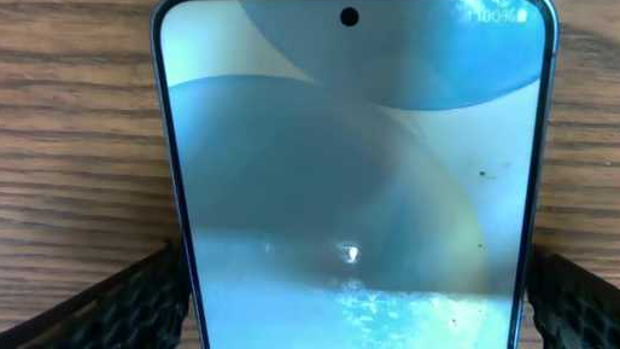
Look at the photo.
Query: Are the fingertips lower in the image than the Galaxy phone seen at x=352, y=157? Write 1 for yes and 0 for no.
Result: 1
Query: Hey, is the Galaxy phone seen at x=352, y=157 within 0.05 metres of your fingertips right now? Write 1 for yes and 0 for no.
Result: 1
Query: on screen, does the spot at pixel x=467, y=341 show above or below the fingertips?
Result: below
